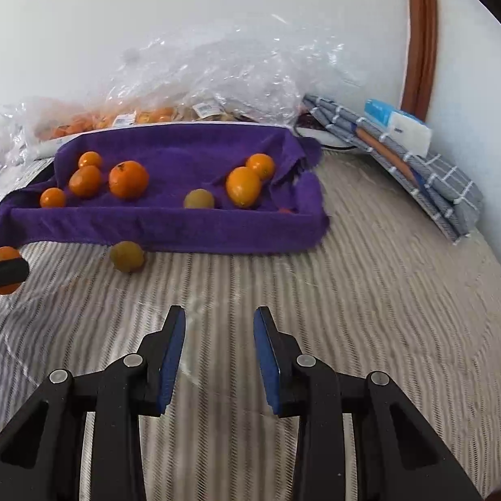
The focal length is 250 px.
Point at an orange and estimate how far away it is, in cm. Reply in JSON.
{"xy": [242, 182], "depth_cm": 21.9}
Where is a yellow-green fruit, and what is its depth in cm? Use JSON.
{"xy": [127, 256], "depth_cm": 18.2}
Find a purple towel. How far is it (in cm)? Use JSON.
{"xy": [184, 157], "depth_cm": 30.5}
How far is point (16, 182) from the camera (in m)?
0.330
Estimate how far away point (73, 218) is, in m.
0.194
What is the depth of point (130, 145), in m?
0.337
